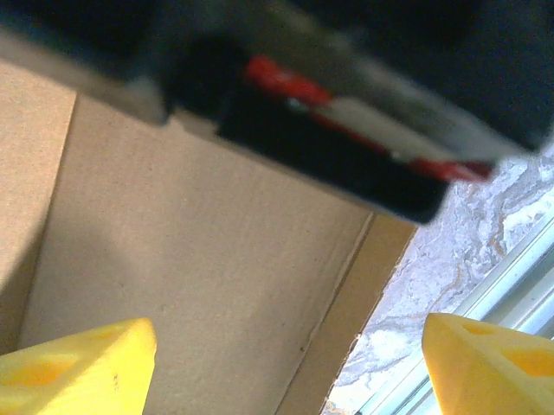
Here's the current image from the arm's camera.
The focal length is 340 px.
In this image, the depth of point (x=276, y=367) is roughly 17.2 centimeters.
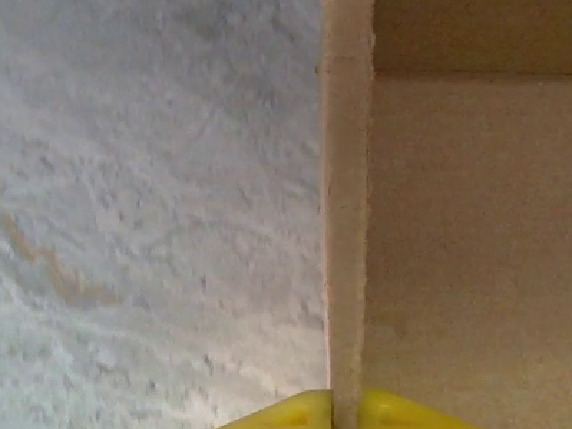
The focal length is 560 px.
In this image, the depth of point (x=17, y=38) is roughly 13.7 centimeters.
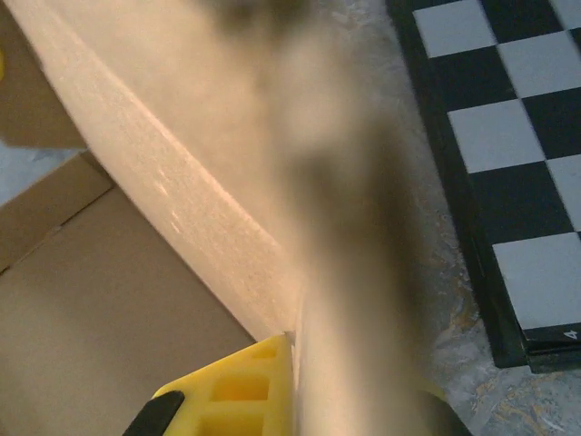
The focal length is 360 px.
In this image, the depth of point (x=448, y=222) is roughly 22.1 centimeters.
